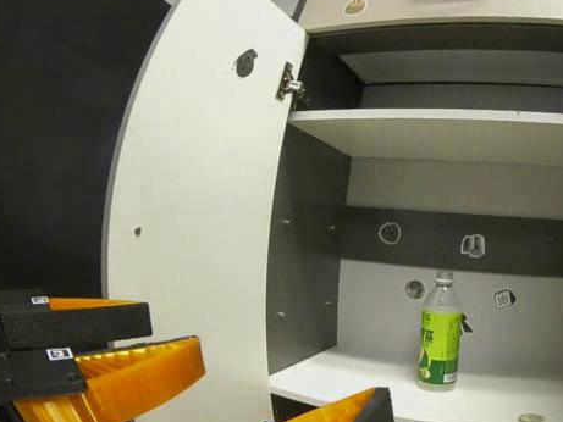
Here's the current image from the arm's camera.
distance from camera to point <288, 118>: 0.58 m
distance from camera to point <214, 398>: 0.45 m
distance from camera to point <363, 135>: 0.59 m
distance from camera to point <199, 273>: 0.45 m
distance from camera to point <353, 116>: 0.52 m
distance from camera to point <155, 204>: 0.40 m
